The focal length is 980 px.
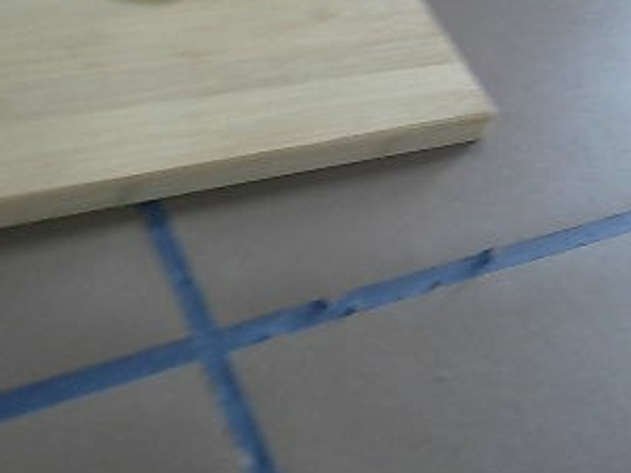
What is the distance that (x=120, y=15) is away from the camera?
1.390ft

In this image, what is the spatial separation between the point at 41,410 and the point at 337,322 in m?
0.112

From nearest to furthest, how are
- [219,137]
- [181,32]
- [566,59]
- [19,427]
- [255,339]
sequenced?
1. [19,427]
2. [255,339]
3. [219,137]
4. [181,32]
5. [566,59]

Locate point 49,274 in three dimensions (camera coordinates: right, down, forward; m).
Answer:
(-0.095, 0.013, 0.355)

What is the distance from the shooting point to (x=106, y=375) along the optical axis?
13.24 inches

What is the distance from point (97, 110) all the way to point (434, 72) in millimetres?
159

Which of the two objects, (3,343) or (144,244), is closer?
(3,343)

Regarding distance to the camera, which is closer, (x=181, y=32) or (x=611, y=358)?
(x=611, y=358)

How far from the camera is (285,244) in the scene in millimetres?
390

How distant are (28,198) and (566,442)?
217 mm

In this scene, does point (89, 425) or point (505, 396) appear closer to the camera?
point (89, 425)

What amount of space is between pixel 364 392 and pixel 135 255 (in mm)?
99

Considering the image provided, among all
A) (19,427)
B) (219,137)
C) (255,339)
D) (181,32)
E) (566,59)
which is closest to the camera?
(19,427)

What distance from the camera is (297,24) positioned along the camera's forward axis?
45.2cm

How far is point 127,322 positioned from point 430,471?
0.389ft

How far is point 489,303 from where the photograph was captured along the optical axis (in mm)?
400

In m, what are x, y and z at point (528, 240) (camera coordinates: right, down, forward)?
(0.094, 0.002, 0.428)

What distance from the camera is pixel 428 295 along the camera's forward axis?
1.292 feet

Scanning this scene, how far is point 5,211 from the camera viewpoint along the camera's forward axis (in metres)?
0.356

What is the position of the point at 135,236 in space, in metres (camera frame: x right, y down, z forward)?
(-0.068, 0.000, 0.375)

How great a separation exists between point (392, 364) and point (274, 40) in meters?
0.161

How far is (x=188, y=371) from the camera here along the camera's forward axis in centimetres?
34.5

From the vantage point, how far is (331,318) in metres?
0.375
